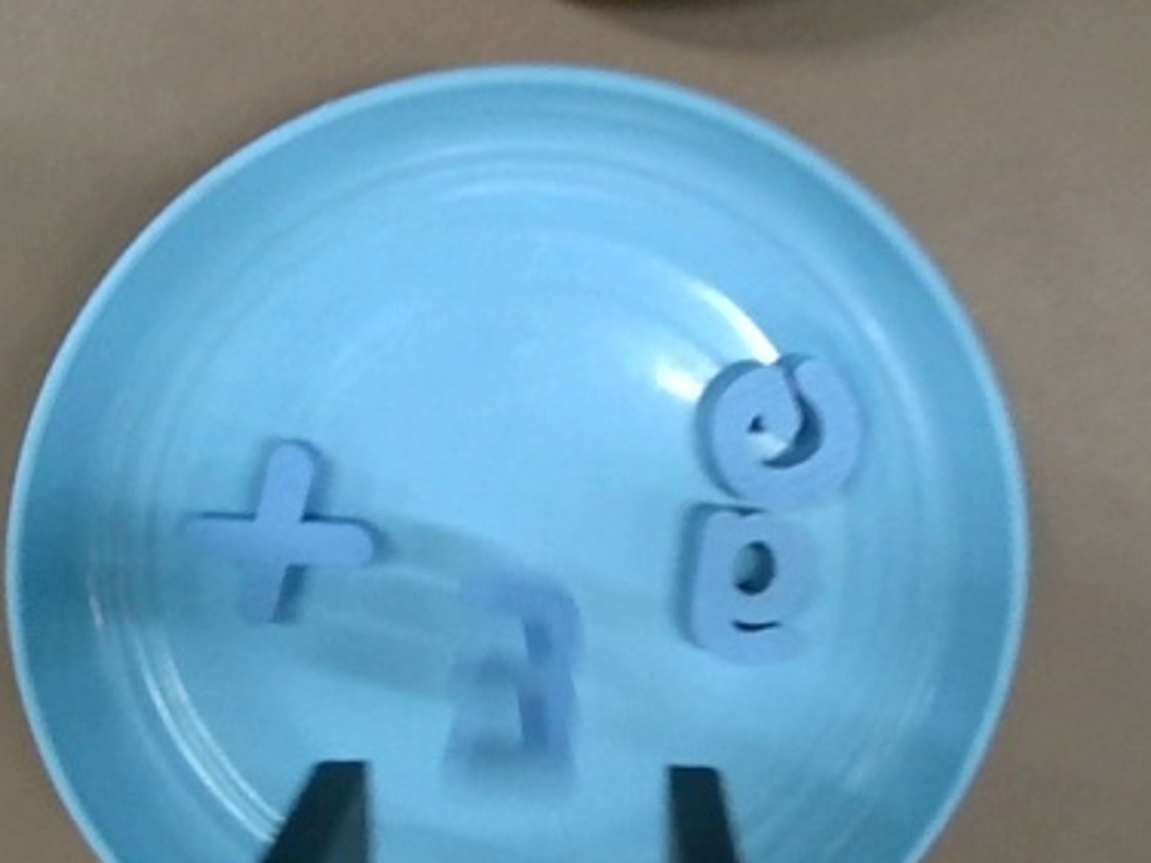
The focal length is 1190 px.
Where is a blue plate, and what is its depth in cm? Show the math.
Location: (385, 486)
Edge pixels: (101, 283), (941, 823)
Apparent size = sqrt((941 - 101)^2 + (823 - 283)^2) = 999 px
Physical size: about 19.4 cm
Distance from the camera = focal length * physical size / apparent size = 1190 * 19.4 / 999 = 23.1 cm
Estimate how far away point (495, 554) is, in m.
0.244
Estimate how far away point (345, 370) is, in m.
0.236
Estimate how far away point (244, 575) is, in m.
0.239
